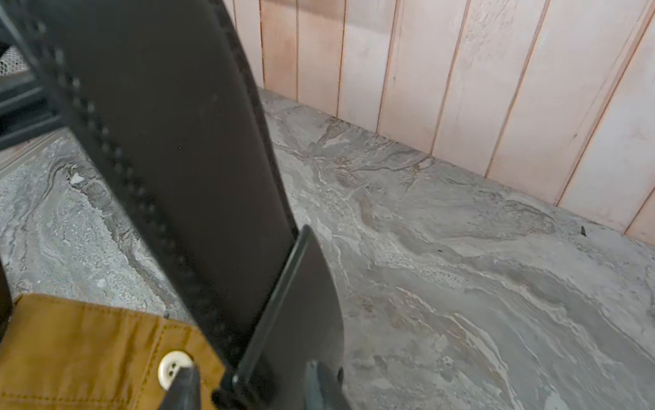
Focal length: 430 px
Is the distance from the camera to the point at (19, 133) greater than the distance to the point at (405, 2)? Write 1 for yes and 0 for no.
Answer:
0
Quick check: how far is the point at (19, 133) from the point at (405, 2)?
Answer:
48.7 centimeters
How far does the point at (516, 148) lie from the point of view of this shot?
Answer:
54.0 centimeters
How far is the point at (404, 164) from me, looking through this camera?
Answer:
58.9 centimeters
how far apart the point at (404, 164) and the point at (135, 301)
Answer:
36.6 centimeters
